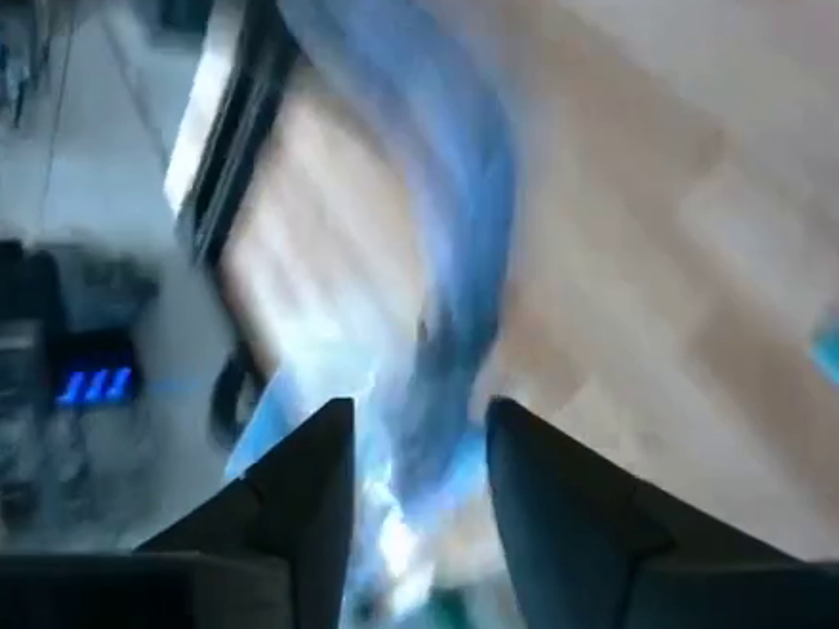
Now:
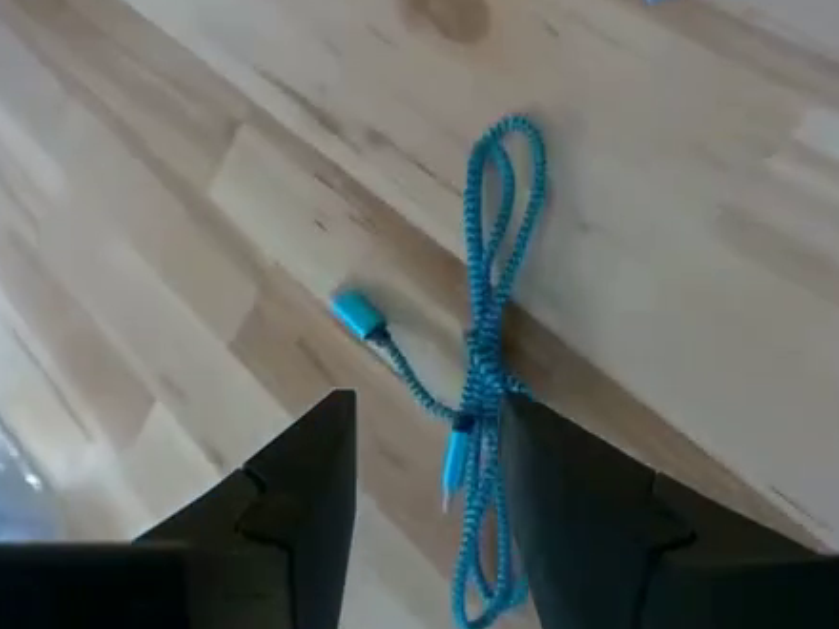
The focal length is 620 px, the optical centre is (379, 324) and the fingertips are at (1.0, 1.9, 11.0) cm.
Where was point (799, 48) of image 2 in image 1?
out of view
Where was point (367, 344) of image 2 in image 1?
out of view
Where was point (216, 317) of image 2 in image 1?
[666, 317]
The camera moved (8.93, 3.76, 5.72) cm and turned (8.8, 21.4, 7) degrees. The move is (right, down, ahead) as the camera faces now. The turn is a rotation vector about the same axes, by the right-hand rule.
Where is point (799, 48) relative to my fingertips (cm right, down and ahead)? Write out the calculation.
Same point in image 1: out of view, so can't triangulate
Estimated depth: about 15.8 cm
Right of the camera: about 10.9 cm
Down from the camera: about -7.1 cm
From the fingertips = (right, down, depth) - fingertips = (10.9, -7.1, 15.8) - (1.0, 1.9, 11.0) = (9.9, -9.0, 4.8) cm
Between the fingers? no
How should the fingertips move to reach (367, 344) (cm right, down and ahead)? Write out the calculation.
Same point in image 1: out of view, so can't triangulate
Estimated depth: about 22.3 cm
Right of the camera = (x - centre x) * depth / focal length = (367 - 379) * 22.3 / 620 = -0.4 cm
Down from the camera = (y - centre y) * depth / focal length = (344 - 324) * 22.3 / 620 = 0.7 cm
From the fingertips = (right, down, depth) - fingertips = (-0.4, 0.7, 22.3) - (1.0, 1.9, 11.0) = (-1.4, -1.2, 11.3) cm
Between the fingers? no
